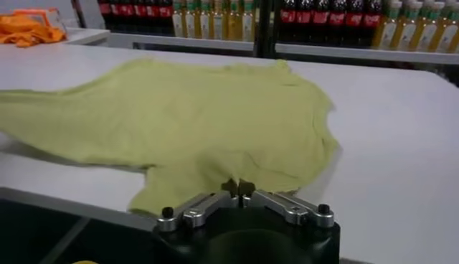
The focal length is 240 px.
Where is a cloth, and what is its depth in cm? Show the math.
Pixel: (200, 115)
Edges: (51, 154), (332, 104)
Size in pixels = √((332 − 51)² + (154 − 104)²) = 285 px
Real size ≈ 46.8 cm
Depth = focal length × real size ÷ size in pixels = 240 × 46.8 ÷ 285 = 39.4 cm
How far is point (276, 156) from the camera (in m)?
0.32
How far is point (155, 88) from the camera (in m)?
0.48
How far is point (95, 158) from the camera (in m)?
0.31
